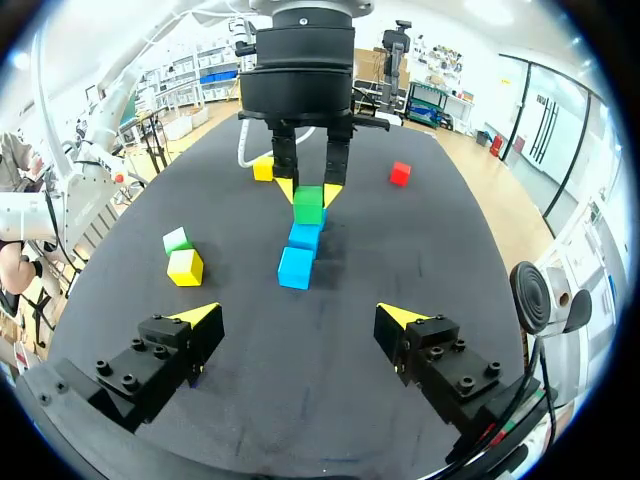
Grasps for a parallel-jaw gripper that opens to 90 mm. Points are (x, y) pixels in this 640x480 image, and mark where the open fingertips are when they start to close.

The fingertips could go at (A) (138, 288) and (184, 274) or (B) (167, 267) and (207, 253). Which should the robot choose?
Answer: B

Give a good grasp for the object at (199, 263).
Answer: [[183, 293], [187, 234]]

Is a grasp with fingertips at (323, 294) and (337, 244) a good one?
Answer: No

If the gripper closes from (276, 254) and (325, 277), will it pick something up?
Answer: Yes

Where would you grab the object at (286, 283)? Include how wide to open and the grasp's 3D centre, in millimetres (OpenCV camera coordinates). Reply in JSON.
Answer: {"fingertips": [[272, 268], [321, 277]], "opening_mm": 52, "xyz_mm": [-10, 43, 218]}

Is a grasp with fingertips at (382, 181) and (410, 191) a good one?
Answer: No

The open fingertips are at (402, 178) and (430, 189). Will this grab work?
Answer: No

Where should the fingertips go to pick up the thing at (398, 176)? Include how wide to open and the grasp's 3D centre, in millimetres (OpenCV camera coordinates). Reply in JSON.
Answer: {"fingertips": [[386, 172], [411, 182]], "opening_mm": 51, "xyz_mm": [170, -100, 350]}

